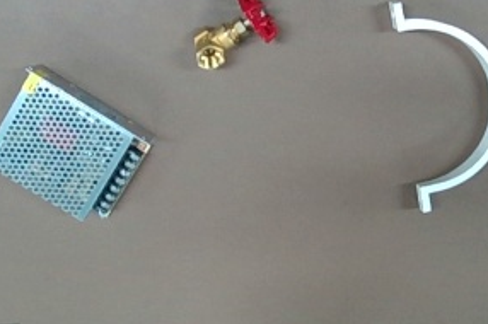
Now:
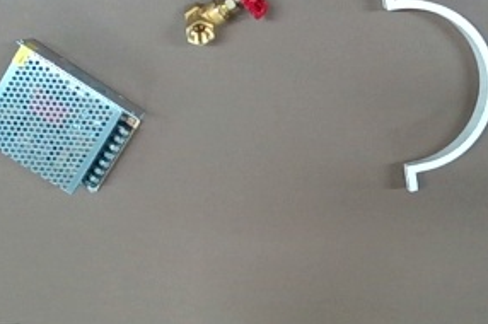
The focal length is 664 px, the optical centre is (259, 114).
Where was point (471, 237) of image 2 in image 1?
[485, 257]
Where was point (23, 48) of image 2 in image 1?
[32, 75]
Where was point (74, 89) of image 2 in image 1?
[84, 116]
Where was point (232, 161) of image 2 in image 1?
[244, 184]
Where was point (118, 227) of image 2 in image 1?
[130, 252]
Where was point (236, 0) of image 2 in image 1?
[246, 24]
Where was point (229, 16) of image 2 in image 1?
[239, 39]
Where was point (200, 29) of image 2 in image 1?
[210, 54]
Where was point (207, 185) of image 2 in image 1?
[218, 208]
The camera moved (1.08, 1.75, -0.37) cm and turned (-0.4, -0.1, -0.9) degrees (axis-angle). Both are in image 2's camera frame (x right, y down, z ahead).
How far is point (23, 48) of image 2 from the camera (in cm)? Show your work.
Match in image 1: (32, 75)
Lens distortion: small
Corrected for the turn = (32, 75) rotated by (0.4, 0.1, 0.9) degrees = (34, 67)
Disparity in y = 67 − 48 = 19 px
Pixels from centre = 67 − 114 = -47 px
Depth = (focal length × move down − pixels from centre × move ahead) / disparity = (664 × 1.75 − (-47) × (-0.37)) / 19 = (1162 − 17.39) / 19 = 1144.61 / 19 = 60.2 cm
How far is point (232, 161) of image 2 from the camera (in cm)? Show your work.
Match in image 1: (244, 184)
Lens distortion: small
Corrected for the turn = (244, 184) rotated by (0.4, 0.1, 0.9) degrees = (244, 179)
Disparity in y = 179 − 161 = 18 px
Pixels from centre = 179 − 114 = 65 px
Depth = (focal length × move down − pixels from centre × move ahead) / disparity = (664 × 1.75 − 65 × (-0.37)) / 18 = (1162 − (-24.05)) / 18 = 1186.05 / 18 = 65.9 cm
